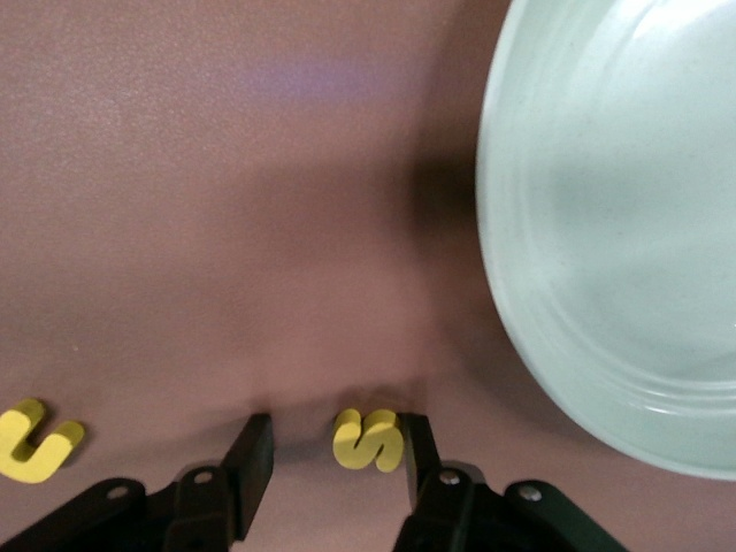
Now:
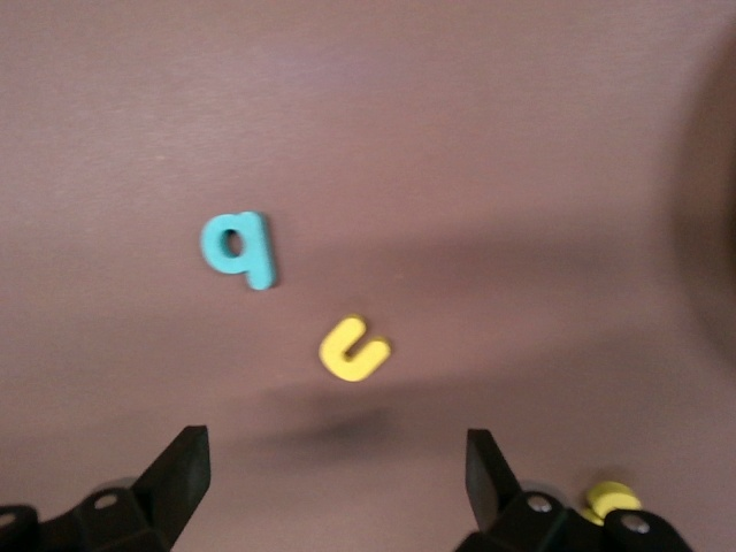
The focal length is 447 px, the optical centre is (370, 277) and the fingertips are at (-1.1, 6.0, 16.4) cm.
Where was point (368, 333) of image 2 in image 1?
[48, 423]
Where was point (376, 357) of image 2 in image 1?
[58, 452]
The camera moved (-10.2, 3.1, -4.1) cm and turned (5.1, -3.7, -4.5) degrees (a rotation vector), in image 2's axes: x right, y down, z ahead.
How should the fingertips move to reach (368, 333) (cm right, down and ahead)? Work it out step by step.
Same point in image 1: (48, 423)
Lens distortion: small
Without the rotation = (48, 423) rotated by (-5.1, 3.7, 4.5) degrees = (69, 436)
Parallax in x = 69 - 368 = -299 px
Pixels from centre = 69 - 370 = -301 px
Depth = (focal length * move right - pixels from centre * move ahead) / parallax = (447 * (-10.2) - (-301) * (-4.1)) / (-299) = (-4559.4 - 1234.1) / (-299) = -5793.5 / (-299) = 19.4 cm
Right of the camera = (x - centre x) * depth / focal length = (368 - 370) * 19.4 / 447 = -0.1 cm
Down from the camera = (y - centre y) * depth / focal length = (333 - 277) * 19.4 / 447 = 2.4 cm
Offset = (right, down, depth) - fingertips = (-0.1, 2.4, 19.4) - (-1.1, 6.0, 16.4) = (1.0, -3.6, 3.0) cm
Is that point where the fingertips would close? no
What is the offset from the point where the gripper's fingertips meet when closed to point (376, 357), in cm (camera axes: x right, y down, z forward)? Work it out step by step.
Same point in image 1: (58, 452)
Lens distortion: small
Without the rotation = (58, 452) rotated by (-5.1, 3.7, 4.5) degrees = (75, 467)
Parallax in x = 75 - 376 = -301 px
Pixels from centre = 75 - 370 = -295 px
Depth = (focal length * move right - pixels from centre * move ahead) / parallax = (447 * (-10.2) - (-295) * (-4.1)) / (-301) = (-4559.4 - 1209.5) / (-301) = -5768.9 / (-301) = 19.2 cm
Right of the camera = (x - centre x) * depth / focal length = (376 - 370) * 19.2 / 447 = 0.3 cm
Down from the camera = (y - centre y) * depth / focal length = (357 - 277) * 19.2 / 447 = 3.4 cm
Offset = (right, down, depth) - fingertips = (0.3, 3.4, 19.2) - (-1.1, 6.0, 16.4) = (1.4, -2.6, 2.8) cm
Is that point where the fingertips would close? no
